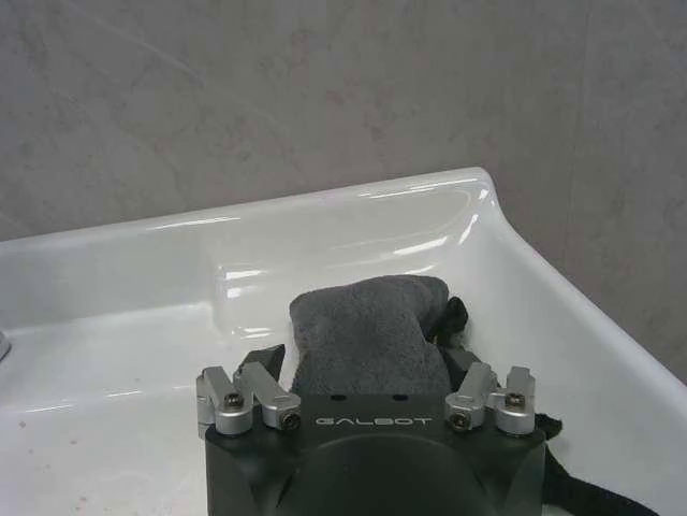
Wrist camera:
For this image, determine the depth of the surface at (593, 129). Give it in cm. Digits only. Answer: 32.8
How long would a straight line from the surface at (534, 37) to the surface at (427, 19) be in cm? Digits only. Answer: 7.8
I'd like the distance from the camera to the surface at (329, 153). Give it in cm. Digits only. Answer: 32.0
Estimate how far from the lens the surface at (623, 218) is. Give it in cm. Digits only. Answer: 36.8
